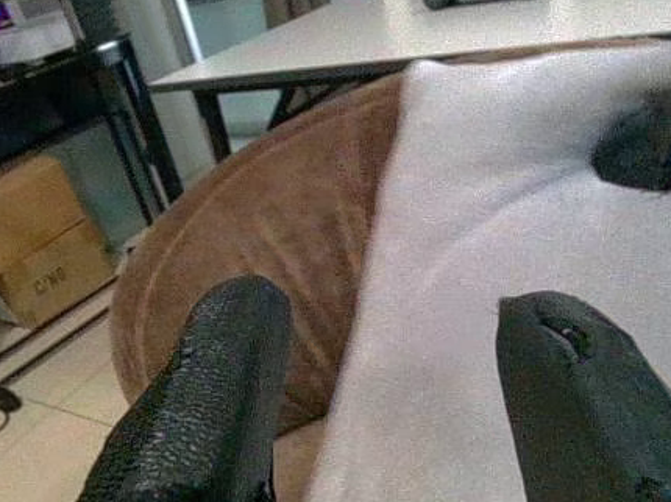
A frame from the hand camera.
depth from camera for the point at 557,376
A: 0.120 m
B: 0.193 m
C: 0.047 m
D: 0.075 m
D
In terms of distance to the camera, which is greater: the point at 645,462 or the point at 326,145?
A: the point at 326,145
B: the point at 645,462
A
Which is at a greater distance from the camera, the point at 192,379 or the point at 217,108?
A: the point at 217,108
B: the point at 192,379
A
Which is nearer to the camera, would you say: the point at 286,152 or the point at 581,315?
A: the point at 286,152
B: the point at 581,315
B
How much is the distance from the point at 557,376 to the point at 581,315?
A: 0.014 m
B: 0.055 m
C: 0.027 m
A
